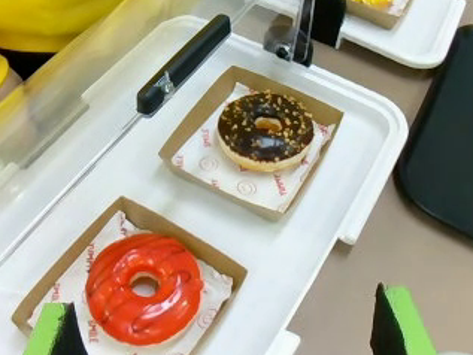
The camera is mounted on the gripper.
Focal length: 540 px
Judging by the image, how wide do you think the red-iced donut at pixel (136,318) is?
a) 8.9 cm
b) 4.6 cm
a
